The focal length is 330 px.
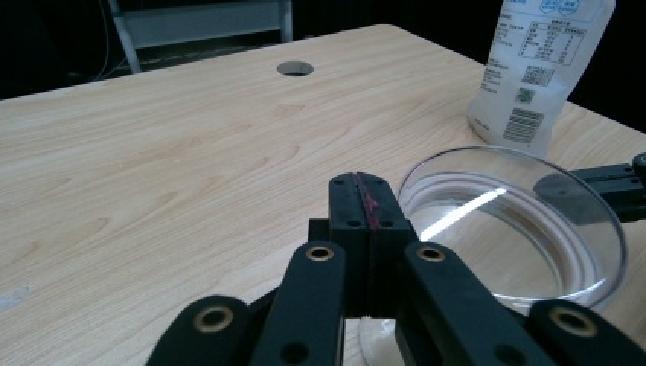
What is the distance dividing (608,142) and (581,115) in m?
0.06

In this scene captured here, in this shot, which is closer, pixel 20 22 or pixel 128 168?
pixel 128 168

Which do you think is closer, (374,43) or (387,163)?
(387,163)

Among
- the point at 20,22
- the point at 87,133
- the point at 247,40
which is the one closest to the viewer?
the point at 87,133

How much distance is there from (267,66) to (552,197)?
15.36 inches

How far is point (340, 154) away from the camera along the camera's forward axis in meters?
0.31

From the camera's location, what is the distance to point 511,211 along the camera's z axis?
0.14 metres

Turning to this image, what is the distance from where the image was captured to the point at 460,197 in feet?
0.47

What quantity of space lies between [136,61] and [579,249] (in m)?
1.65

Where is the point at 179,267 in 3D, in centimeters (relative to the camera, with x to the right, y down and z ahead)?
(-9.5, 5.5, 21.7)

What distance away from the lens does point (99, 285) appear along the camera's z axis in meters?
0.20

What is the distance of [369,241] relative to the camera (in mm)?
79

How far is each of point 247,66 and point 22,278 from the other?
33.1 centimetres

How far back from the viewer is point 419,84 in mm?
428

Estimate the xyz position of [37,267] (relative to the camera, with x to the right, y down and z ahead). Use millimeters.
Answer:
(-185, 54, 212)

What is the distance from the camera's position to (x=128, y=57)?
1.36 m

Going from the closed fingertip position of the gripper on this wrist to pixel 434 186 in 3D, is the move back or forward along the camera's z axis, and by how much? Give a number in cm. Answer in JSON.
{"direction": "forward", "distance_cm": 2.4}

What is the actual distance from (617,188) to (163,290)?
246 millimetres

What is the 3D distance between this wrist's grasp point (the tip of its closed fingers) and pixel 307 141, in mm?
219

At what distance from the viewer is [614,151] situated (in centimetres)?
33.7

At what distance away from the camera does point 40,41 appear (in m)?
1.14

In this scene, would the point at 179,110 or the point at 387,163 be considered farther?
the point at 179,110

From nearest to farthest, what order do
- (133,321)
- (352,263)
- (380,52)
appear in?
(352,263) < (133,321) < (380,52)

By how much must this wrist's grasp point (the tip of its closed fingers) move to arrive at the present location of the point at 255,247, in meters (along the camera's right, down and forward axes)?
(-0.057, 0.038, 0.118)

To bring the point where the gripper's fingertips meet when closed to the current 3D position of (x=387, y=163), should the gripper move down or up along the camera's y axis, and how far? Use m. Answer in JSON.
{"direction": "up", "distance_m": 0.025}

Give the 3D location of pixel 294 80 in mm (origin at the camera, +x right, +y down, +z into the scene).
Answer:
(-36, -131, 419)

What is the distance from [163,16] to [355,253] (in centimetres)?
162.9
